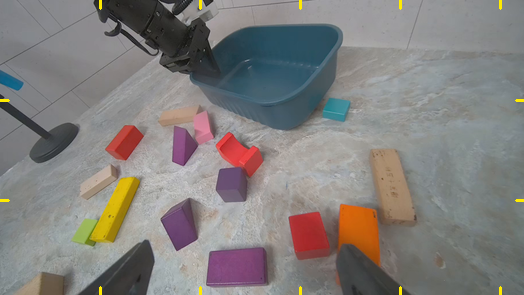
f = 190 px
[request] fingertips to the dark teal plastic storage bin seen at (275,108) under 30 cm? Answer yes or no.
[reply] yes
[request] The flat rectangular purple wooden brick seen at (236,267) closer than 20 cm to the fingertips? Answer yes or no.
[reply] yes
